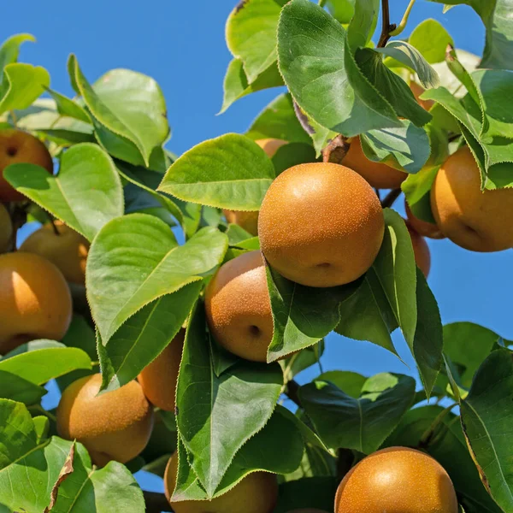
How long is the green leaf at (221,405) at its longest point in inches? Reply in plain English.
The maximum extent of the green leaf at (221,405) is roughly 4.8 inches.
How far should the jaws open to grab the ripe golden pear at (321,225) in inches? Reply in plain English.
The width across the ripe golden pear at (321,225) works out to 3.0 inches.
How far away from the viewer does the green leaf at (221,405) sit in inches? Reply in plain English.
In this image, the depth of the green leaf at (221,405) is roughly 33.9 inches.
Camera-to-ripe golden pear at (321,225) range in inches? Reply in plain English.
Along the camera's viewing axis, the ripe golden pear at (321,225) is 32.0 inches out.
